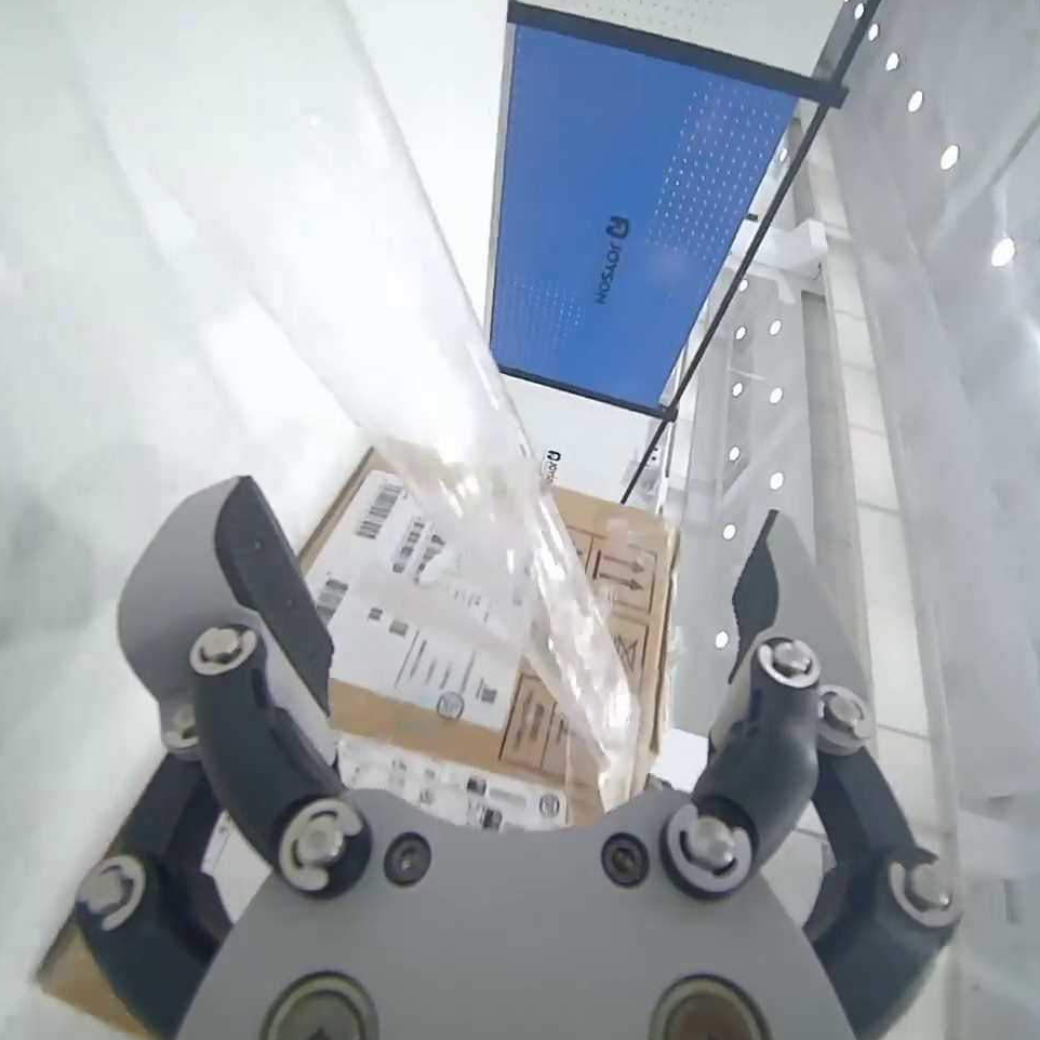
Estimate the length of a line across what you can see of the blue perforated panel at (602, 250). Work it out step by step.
Actual size ≈ 140.3 cm
Endpoints: (563, 389), (657, 58)
Apparent size = √((657 - 563)² + (389 - 58)²) = 344 px
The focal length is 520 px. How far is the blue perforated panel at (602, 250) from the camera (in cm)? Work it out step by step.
Distance = focal length × actual size / apparent size = 520 × 140.3 / 344 = 212.1 cm
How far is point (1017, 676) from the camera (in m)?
4.009
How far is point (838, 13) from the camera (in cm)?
130.2
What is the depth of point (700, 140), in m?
1.680
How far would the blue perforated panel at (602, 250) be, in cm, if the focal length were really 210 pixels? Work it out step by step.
Distance = focal length × actual size / apparent size = 210 × 140.3 / 344 = 85.6 cm
